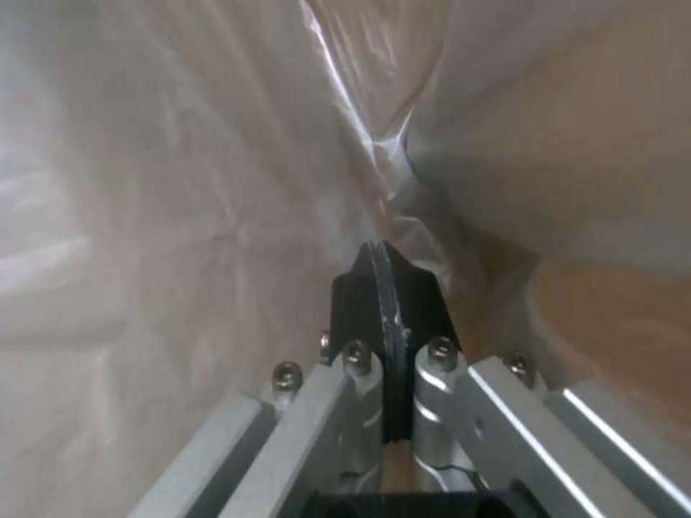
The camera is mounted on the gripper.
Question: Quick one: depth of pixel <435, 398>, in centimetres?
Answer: Around 9.0 centimetres.

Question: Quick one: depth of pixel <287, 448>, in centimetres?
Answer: Around 6.6 centimetres.

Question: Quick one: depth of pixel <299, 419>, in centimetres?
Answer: Around 7.2 centimetres.

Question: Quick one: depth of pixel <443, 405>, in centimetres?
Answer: Around 8.9 centimetres.

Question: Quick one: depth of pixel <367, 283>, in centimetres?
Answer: Around 12.1 centimetres.

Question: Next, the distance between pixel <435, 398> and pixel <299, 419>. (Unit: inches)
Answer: Estimated: 1.5 inches.

